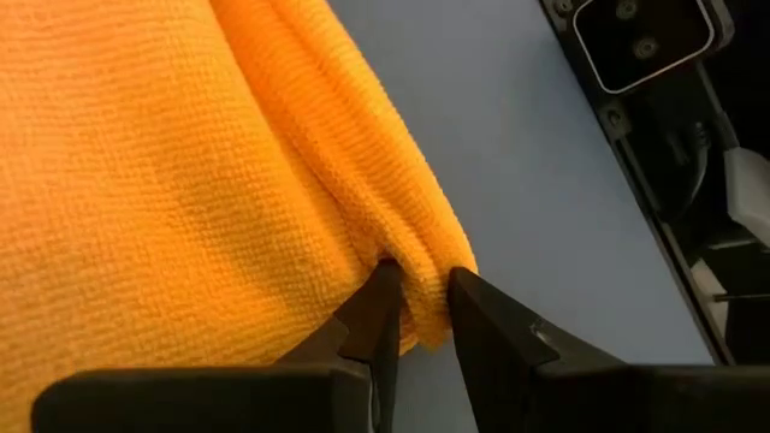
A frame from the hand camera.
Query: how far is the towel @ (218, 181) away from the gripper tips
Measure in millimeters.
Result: 63
